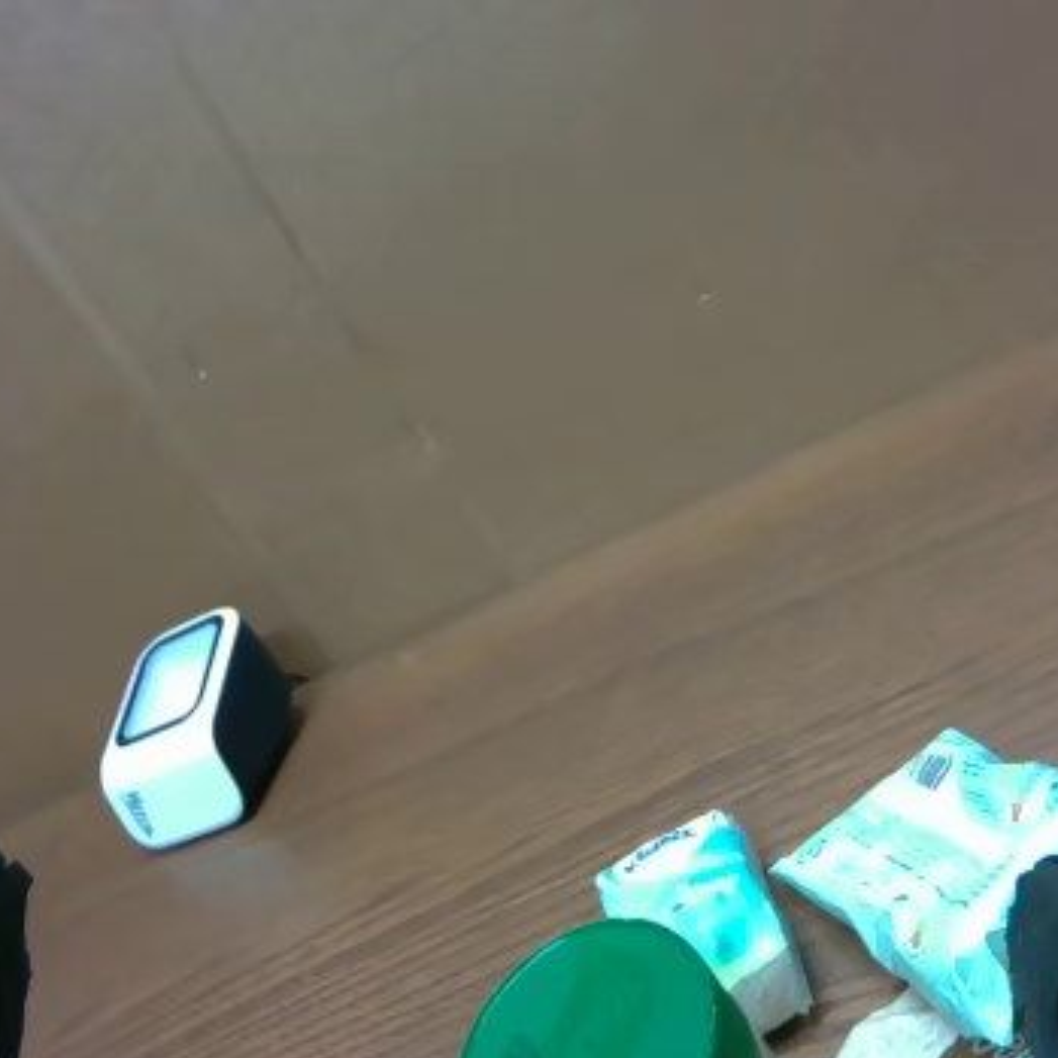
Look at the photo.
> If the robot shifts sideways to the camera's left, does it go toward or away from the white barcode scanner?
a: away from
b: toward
b
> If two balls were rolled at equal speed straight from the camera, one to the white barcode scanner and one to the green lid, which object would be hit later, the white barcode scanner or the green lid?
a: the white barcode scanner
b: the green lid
a
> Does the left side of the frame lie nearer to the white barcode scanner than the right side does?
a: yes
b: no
a
